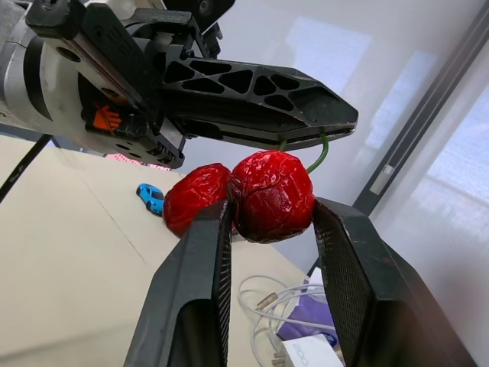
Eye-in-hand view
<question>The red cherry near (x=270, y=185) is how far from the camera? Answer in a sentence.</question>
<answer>The distance from the camera to the red cherry near (x=270, y=185) is 93 mm.</answer>
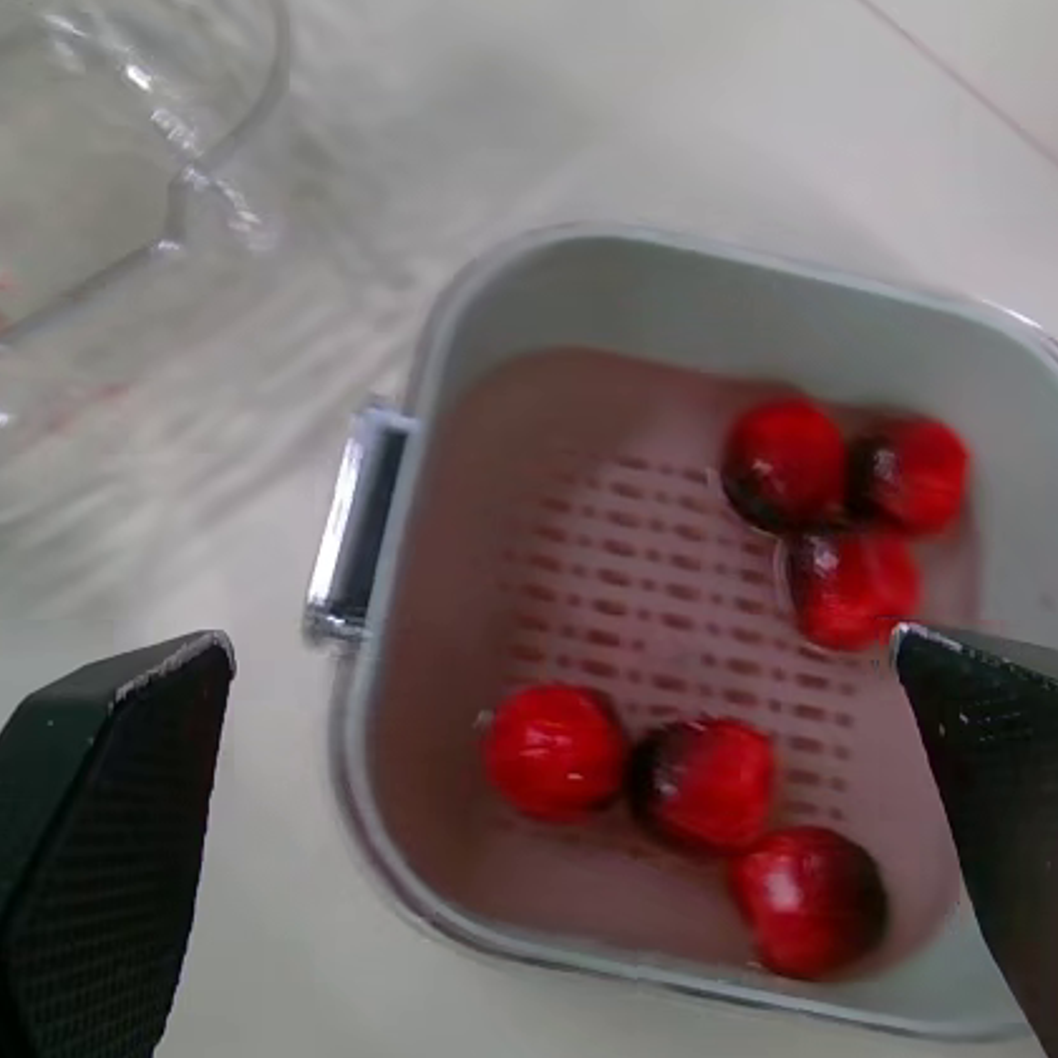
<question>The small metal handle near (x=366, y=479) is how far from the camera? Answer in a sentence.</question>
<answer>The distance from the camera to the small metal handle near (x=366, y=479) is 180 mm.</answer>
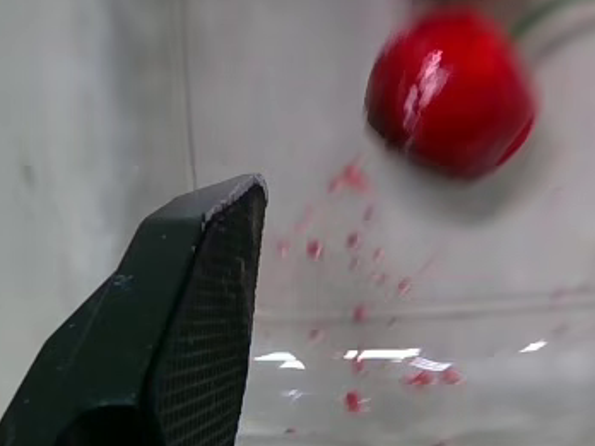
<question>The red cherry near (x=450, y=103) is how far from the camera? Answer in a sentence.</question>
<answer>The distance from the camera to the red cherry near (x=450, y=103) is 128 mm.</answer>
